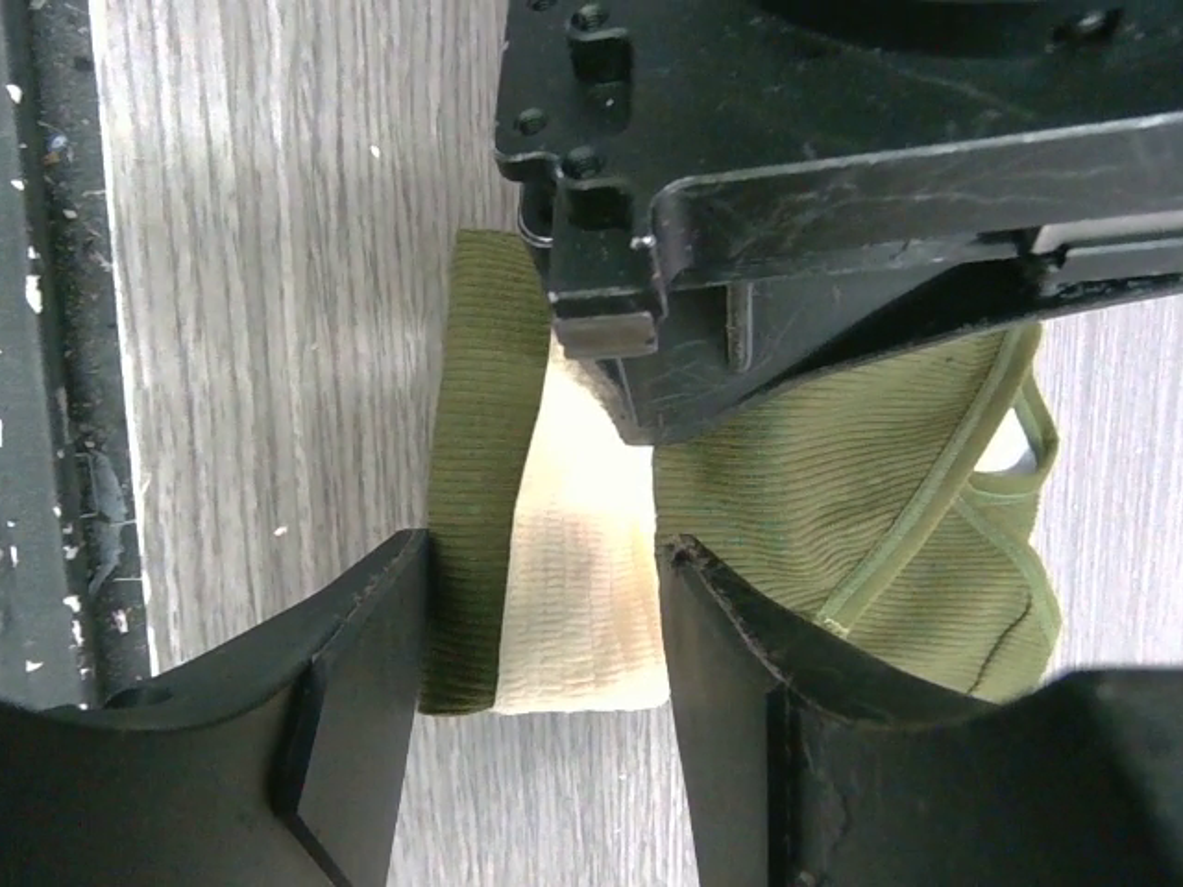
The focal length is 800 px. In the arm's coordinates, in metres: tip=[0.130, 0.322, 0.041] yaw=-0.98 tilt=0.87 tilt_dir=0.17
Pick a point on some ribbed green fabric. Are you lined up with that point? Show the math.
Ribbed green fabric: pixel (498, 315)
Going straight down, the gripper lands at: (521, 541)
Gap right in the image ≈ -0.002 m
Gap up in the image ≈ 0.044 m
Image right, in the arm's axes = (cos(yaw), sin(yaw)) = (cos(-0.98), sin(-0.98)) = (0.557, -0.830)
Image up, in the arm's axes = (-sin(yaw), cos(yaw)) = (0.830, 0.557)
Move = gap right · image right + gap up · image up = -0.002 · (0.557, -0.830) + 0.044 · (0.830, 0.557) = (0.035, 0.026) m
New position = tip + move = (0.130, 0.322) + (0.035, 0.026) = (0.165, 0.348) m
Distance to move = √(0.035² + 0.026²) = 0.044 m
Lined up (within 0.02 m)? 0.044 ≥ 0.02, so no
